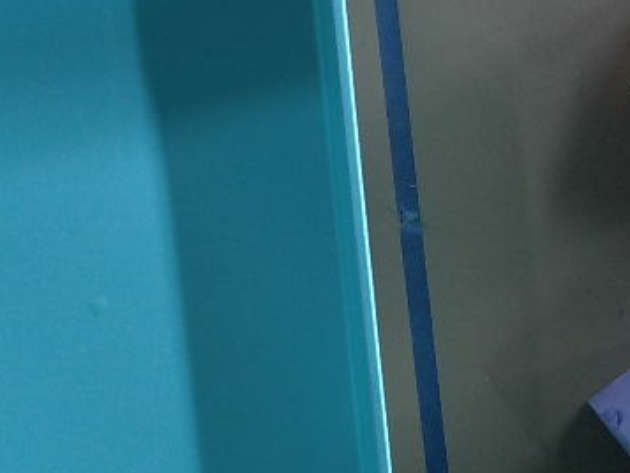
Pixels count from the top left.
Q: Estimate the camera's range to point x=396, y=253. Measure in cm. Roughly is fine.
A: About 36cm.
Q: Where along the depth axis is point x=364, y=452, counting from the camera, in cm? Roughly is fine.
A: I'd estimate 36cm.
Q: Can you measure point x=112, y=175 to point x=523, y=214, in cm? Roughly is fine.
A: That's roughly 18cm.
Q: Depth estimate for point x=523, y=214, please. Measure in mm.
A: It's roughly 360mm from the lens.
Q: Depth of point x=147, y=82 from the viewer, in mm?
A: 361mm.
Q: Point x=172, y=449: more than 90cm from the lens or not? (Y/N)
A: N.
